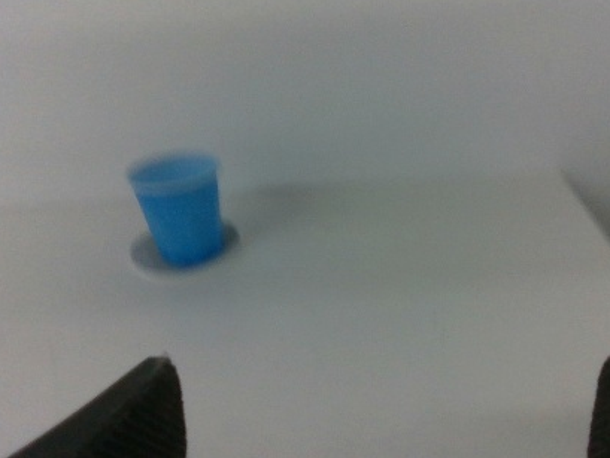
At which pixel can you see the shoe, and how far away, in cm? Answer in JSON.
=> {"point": null, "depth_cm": null}
